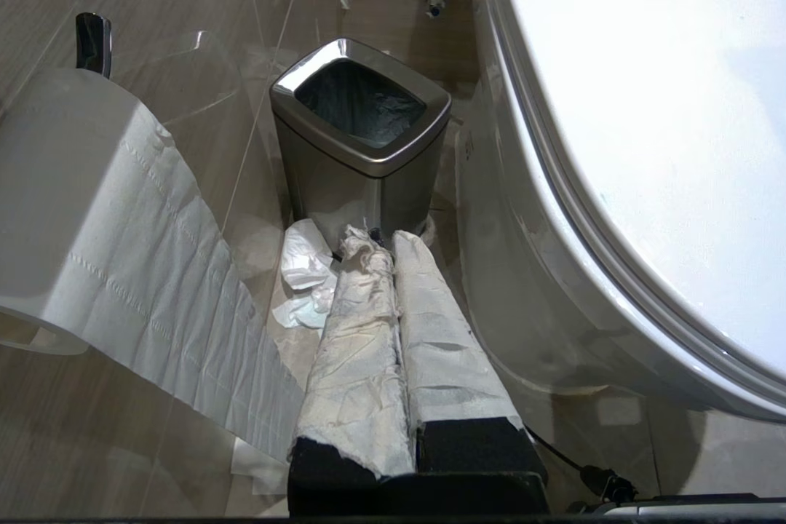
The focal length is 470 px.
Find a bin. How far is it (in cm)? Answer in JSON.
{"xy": [362, 110], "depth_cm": 75.3}
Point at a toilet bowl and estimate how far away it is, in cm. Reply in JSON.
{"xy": [634, 135], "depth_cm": 38.5}
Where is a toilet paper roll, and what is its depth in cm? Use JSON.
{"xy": [74, 244], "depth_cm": 17.0}
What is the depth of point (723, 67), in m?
0.409
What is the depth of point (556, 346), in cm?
63.3
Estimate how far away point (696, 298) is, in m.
0.321
